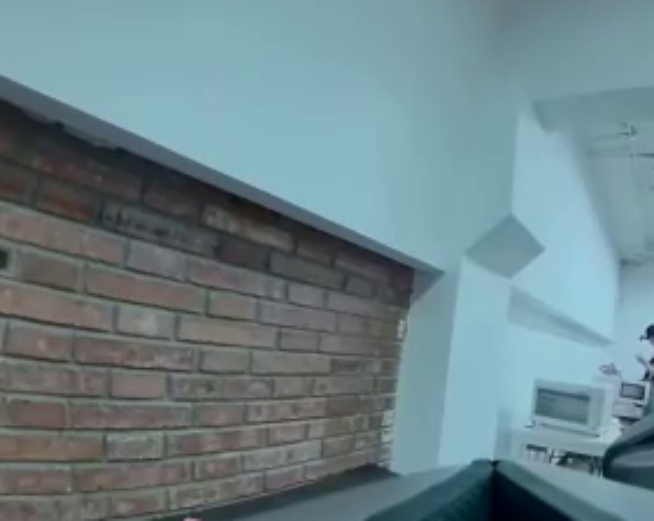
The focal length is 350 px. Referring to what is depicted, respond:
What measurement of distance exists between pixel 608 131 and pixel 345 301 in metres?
2.70

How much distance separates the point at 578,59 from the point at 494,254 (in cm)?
85.6

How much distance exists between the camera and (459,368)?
106.6 centimetres

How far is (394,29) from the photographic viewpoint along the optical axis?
93.8 centimetres

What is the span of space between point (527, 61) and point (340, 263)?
112.2 centimetres

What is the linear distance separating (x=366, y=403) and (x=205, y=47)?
0.98 metres

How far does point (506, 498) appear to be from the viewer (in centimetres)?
8.1

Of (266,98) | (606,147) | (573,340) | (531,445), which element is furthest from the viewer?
(573,340)

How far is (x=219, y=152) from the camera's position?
67.0 centimetres

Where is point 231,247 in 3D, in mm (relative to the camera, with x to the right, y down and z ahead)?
(-210, -28, 830)

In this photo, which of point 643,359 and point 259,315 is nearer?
point 259,315

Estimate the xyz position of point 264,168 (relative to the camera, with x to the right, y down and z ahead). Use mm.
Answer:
(-126, -177, 725)

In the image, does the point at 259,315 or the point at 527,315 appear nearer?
the point at 259,315

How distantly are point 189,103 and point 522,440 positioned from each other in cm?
194.7

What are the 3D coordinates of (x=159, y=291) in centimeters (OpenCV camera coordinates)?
(-33.2, 5.7, 73.3)

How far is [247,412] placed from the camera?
2.727ft

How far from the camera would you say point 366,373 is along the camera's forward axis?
106.7 cm

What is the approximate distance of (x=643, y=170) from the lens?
2.37 m

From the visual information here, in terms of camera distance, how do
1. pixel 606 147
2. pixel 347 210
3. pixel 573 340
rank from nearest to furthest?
pixel 347 210 < pixel 606 147 < pixel 573 340

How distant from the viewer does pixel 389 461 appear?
1.11m

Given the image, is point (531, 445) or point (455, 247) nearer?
point (455, 247)

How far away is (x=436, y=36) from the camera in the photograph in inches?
41.93

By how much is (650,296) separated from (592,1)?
5011mm
